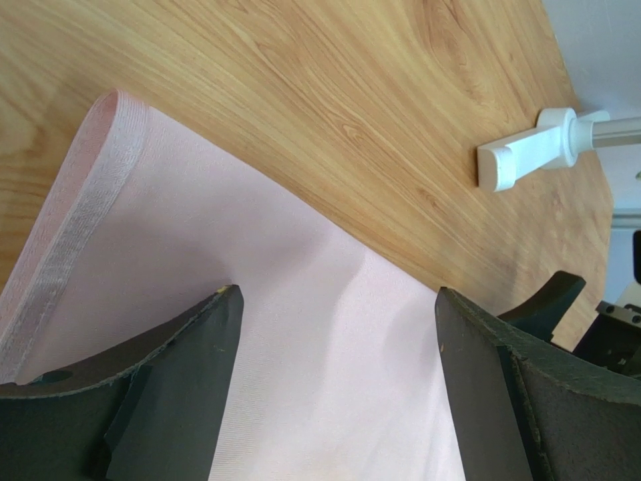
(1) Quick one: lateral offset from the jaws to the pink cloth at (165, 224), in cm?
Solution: 5.3 cm to the left
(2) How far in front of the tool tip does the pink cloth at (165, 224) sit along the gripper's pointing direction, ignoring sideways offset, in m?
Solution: Around 0.008 m
